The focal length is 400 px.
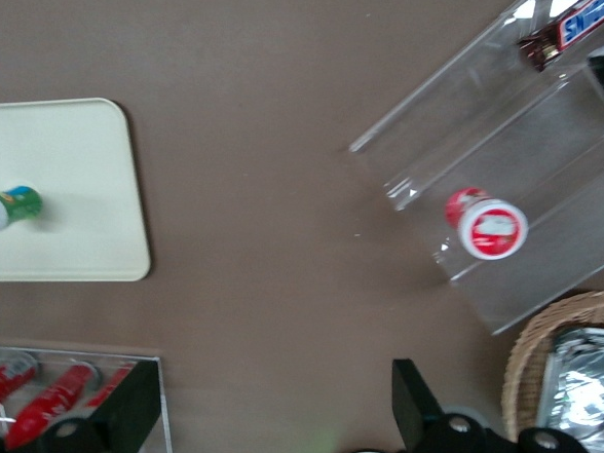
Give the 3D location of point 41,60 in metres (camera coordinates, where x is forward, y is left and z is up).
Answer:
(0.528, 0.350, 0.224)

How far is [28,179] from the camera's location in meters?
0.579

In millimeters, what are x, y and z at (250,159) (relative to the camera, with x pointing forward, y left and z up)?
(537, 70, 91)

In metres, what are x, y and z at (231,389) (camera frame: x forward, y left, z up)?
(0.651, 0.116, -0.270)

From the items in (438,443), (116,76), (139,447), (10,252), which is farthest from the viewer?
(10,252)

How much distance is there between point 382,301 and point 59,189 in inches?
19.77

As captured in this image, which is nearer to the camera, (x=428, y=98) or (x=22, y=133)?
(x=428, y=98)

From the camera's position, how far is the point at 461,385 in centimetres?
60.4

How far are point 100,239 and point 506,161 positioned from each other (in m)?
0.578

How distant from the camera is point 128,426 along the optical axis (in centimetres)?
11.3

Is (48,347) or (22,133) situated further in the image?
(48,347)

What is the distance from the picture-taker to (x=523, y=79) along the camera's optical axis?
0.470 metres

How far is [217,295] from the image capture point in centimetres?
60.3

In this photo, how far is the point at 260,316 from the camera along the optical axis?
1.990ft

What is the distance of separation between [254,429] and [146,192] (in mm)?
433

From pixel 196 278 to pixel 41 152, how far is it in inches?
11.27

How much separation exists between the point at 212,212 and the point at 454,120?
0.346m

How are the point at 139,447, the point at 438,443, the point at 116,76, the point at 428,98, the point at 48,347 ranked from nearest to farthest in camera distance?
the point at 438,443, the point at 139,447, the point at 428,98, the point at 116,76, the point at 48,347

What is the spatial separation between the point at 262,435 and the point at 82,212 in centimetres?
46.6

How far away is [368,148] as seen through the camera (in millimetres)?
516

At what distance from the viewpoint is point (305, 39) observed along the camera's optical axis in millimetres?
486

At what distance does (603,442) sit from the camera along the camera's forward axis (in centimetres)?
55.3

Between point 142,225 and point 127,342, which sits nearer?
point 142,225
